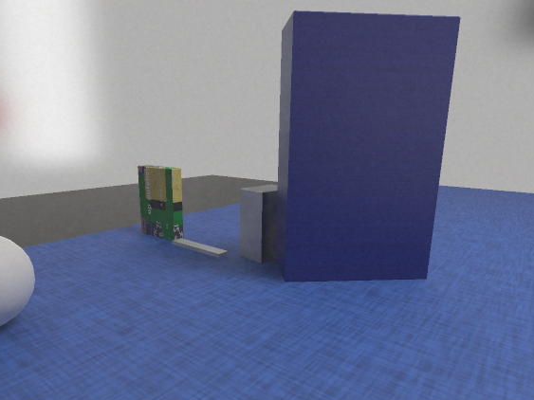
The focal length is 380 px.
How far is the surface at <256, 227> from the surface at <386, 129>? approximately 5.0 in
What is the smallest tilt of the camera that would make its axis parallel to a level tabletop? approximately 10°
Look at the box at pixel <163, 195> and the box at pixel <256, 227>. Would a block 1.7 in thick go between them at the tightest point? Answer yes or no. yes
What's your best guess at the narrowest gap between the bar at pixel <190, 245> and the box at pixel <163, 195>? approximately 0.2 in
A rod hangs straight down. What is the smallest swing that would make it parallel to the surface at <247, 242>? approximately 0°
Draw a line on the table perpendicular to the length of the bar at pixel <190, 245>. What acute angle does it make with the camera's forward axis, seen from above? approximately 38°
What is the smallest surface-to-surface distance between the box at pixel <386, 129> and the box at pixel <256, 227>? approximately 0.2 in
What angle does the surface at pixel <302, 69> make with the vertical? approximately 0°
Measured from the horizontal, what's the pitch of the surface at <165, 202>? approximately 90°
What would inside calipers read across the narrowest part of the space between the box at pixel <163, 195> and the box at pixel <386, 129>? approximately 4.6 in
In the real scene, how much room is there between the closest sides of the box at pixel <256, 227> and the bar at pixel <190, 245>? approximately 0.5 in
